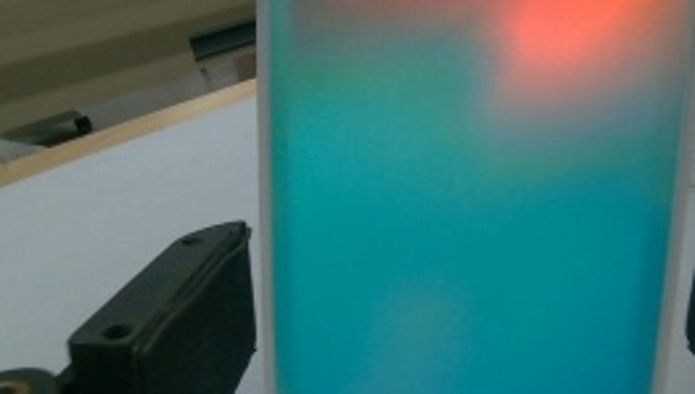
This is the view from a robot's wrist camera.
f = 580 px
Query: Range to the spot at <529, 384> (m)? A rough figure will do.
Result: 0.08 meters
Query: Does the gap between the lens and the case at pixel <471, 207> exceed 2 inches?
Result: yes
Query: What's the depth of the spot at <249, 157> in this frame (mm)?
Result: 366 millimeters
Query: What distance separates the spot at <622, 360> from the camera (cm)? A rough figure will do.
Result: 8 centimeters
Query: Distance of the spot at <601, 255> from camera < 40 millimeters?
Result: no
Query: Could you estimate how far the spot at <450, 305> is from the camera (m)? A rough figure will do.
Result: 0.08 meters
